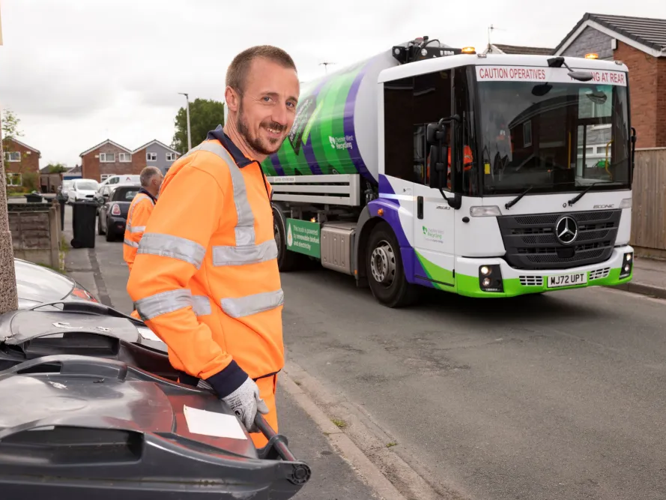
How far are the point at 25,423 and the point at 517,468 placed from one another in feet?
10.7

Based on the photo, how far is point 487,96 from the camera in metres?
7.53

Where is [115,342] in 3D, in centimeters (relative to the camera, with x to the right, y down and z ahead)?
(-79, 34, 259)

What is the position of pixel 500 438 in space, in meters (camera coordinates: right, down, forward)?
(1.10, 1.25, 4.70)

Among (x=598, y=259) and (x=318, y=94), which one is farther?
(x=318, y=94)

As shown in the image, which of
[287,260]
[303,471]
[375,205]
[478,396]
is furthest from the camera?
[287,260]

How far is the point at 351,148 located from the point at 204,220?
294 inches

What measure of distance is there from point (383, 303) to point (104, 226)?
1358 centimetres

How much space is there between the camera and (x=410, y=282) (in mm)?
8634

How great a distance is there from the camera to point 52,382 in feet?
6.63

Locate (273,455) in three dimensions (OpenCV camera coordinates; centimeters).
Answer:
(-16, 57, 199)

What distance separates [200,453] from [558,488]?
2824 mm

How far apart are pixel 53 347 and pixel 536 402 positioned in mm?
3898

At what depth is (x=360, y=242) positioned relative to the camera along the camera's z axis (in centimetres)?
965

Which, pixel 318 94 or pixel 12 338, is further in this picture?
pixel 318 94

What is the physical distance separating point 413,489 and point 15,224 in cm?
1018

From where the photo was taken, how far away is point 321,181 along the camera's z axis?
10.6 metres

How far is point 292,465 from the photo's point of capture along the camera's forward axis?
188 cm

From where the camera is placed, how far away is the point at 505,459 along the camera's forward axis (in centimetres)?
438

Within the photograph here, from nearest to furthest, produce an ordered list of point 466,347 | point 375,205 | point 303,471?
1. point 303,471
2. point 466,347
3. point 375,205

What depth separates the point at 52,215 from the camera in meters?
12.4

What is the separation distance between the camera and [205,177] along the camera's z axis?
7.07 ft

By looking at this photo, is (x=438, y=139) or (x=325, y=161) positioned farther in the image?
(x=325, y=161)
